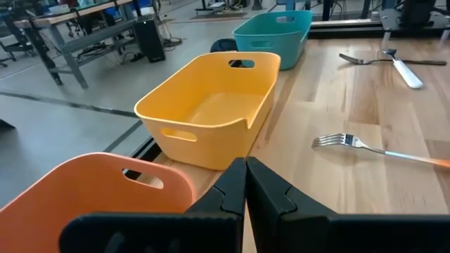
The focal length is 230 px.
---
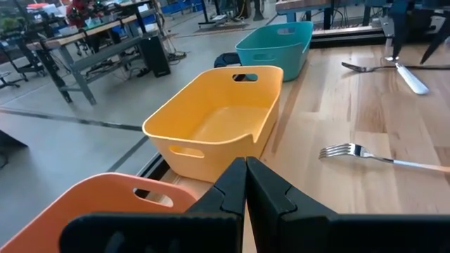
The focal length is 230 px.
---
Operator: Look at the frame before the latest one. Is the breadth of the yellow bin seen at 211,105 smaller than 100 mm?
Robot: No.
